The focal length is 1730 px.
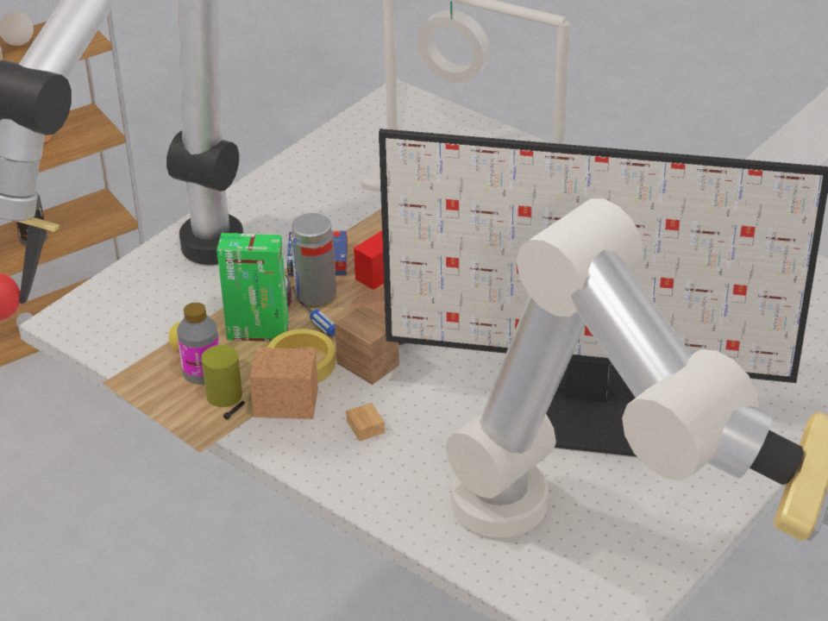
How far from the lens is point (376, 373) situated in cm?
236.8

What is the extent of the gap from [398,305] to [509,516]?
0.325 meters

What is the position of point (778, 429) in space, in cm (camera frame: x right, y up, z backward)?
(48.3, -15.7, -229.1)

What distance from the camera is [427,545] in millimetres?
2140

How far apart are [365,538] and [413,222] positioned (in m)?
0.403

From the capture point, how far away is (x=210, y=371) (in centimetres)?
230.5

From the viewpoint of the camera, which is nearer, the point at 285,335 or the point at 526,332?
the point at 526,332

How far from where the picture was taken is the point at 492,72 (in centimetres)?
457.8

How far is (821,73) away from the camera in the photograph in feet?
14.916

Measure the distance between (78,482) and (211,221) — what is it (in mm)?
1045

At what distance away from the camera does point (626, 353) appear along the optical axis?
1.733 m

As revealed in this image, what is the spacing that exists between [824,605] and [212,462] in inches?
47.72

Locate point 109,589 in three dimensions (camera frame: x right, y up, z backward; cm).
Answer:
(-56.4, -51.6, -319.8)

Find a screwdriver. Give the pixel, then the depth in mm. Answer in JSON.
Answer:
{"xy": [321, 321], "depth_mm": 2452}

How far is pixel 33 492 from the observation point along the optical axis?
3.398m

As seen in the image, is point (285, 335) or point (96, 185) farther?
point (96, 185)

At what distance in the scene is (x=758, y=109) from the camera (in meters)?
4.420

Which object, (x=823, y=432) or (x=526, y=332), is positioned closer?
(x=823, y=432)
